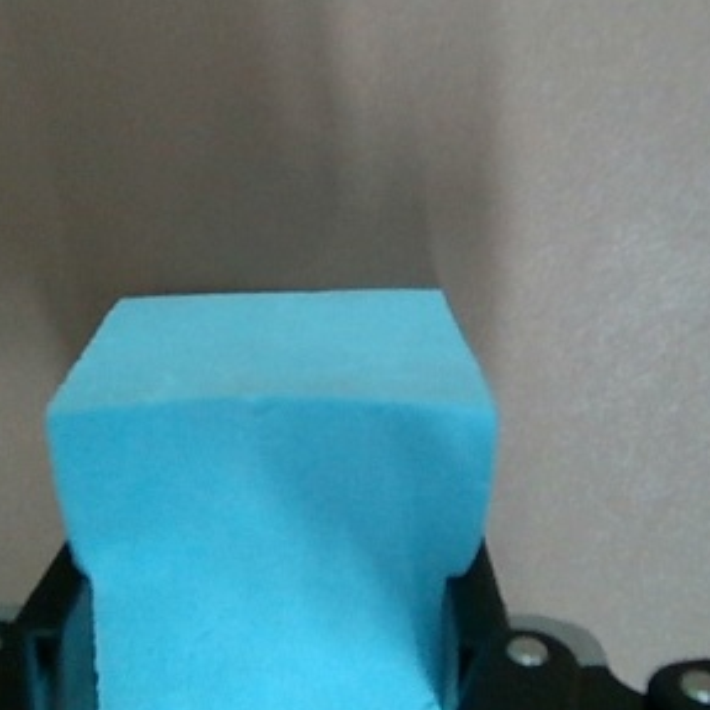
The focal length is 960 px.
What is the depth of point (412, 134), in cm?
17.5
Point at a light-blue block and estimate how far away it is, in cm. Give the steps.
Position in the image: (274, 457)
Edges: (73, 543), (482, 530)
Size in the image = √((482 − 73)² + (543 − 530)²) = 409 px
True size ≈ 5.6 cm
Distance = focal length × true size / size in the image = 960 × 5.6 / 409 = 13.1 cm
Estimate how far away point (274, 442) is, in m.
0.128
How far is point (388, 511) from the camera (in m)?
0.131
